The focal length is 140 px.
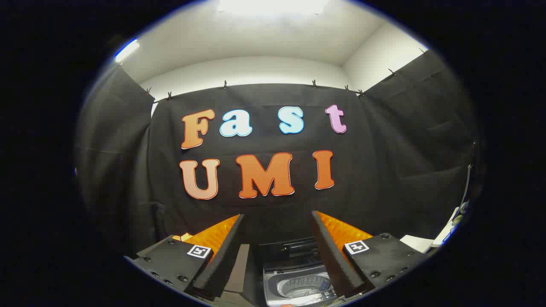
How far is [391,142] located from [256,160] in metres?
1.150

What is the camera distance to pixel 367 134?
1.079m

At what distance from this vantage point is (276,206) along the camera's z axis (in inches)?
35.01

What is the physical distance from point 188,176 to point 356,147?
53.23 inches

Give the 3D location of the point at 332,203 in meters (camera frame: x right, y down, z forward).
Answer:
(0.413, 0.375, 0.942)

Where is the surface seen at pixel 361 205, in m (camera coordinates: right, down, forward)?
(0.709, 0.441, 0.956)

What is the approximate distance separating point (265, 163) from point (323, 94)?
3.029 ft

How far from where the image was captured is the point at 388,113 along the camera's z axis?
90.2 cm

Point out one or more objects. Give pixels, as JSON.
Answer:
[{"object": "perforated drum", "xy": [303, 285]}]

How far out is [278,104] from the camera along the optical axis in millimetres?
1056

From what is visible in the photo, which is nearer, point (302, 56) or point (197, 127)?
point (197, 127)

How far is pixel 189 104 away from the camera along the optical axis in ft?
3.223

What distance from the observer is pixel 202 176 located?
34.54 inches

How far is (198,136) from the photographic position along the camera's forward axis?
0.930 meters

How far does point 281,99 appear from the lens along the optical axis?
42.33 inches

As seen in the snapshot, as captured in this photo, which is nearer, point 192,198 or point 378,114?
point 192,198

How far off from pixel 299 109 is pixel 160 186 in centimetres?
135.6

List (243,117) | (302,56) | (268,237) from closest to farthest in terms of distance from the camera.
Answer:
(268,237) → (243,117) → (302,56)
